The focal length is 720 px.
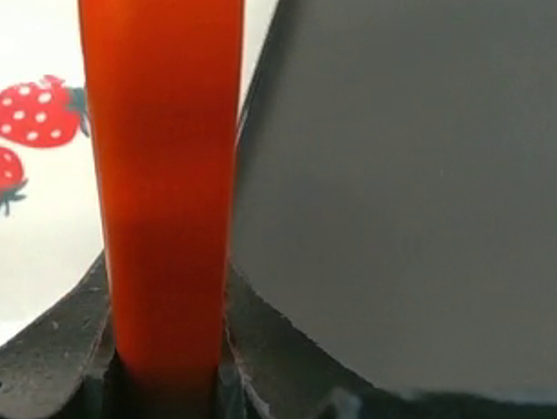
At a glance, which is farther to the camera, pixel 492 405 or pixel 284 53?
pixel 284 53

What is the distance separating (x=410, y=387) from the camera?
0.39 meters

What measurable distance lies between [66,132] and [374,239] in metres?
0.18

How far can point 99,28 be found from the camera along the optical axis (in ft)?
0.19

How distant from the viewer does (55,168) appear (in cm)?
38.3

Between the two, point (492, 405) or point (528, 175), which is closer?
point (492, 405)

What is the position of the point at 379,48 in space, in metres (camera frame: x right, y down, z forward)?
(0.060, -0.097, 0.433)

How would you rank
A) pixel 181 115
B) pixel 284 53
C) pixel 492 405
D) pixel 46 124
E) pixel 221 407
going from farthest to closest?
pixel 284 53, pixel 46 124, pixel 221 407, pixel 181 115, pixel 492 405

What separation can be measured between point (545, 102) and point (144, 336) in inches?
16.08

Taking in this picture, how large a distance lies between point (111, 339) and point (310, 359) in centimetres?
2.5

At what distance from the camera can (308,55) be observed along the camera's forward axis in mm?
424

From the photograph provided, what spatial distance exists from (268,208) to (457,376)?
5.21 inches

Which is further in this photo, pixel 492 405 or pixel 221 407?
pixel 221 407

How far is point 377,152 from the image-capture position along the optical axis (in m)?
0.42

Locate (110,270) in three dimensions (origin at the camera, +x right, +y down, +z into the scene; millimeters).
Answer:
(-18, 7, 76)

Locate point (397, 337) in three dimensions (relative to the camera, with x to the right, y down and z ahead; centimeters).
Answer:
(6.2, 6.7, 39.6)

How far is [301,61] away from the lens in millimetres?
422

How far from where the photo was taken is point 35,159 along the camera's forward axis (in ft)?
1.25

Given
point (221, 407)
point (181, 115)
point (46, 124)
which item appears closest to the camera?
point (181, 115)

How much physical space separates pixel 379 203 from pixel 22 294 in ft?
0.66

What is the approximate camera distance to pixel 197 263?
0.07m

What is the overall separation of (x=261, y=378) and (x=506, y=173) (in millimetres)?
373

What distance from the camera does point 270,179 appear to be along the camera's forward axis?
0.40m
